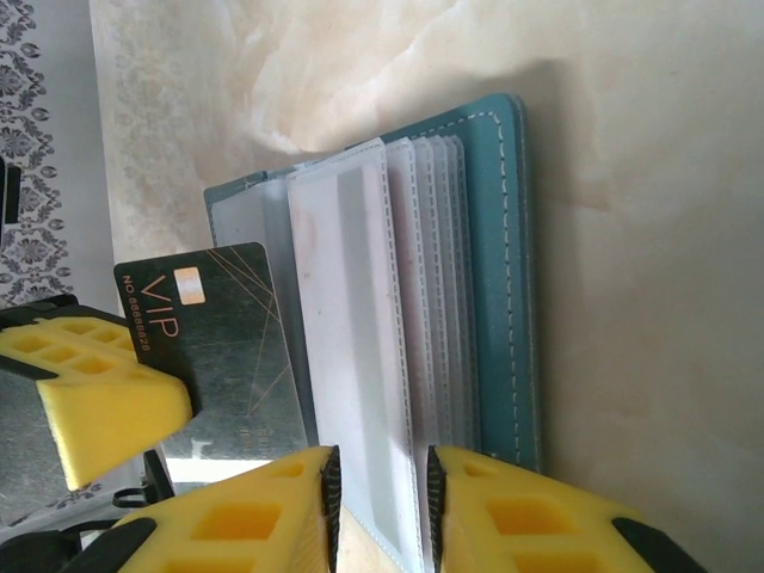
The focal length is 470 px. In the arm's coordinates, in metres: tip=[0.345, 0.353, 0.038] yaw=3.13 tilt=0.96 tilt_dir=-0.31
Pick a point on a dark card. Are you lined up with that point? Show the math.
Dark card: pixel (199, 309)
Going straight down, the gripper lands at: (407, 459)
Error right in the picture: about -0.077 m
Error up in the picture: about 0.020 m
Picture right, in the arm's axes = (cos(yaw), sin(yaw)) = (cos(3.13), sin(3.13)) = (-1.000, 0.012)
Picture up, in the arm's axes = (-sin(yaw), cos(yaw)) = (-0.012, -1.000)
Move = error right * picture right + error up * picture up = -0.077 * (-1.000, 0.012) + 0.020 * (-0.012, -1.000) = (0.077, -0.021) m
New position = tip + move = (0.345, 0.353) + (0.077, -0.021) = (0.422, 0.332) m
Length of the move = sqrt(0.077^2 + (-0.021)^2) = 0.080 m
Lined up (within 0.02 m)? 0.080 >= 0.02, so no
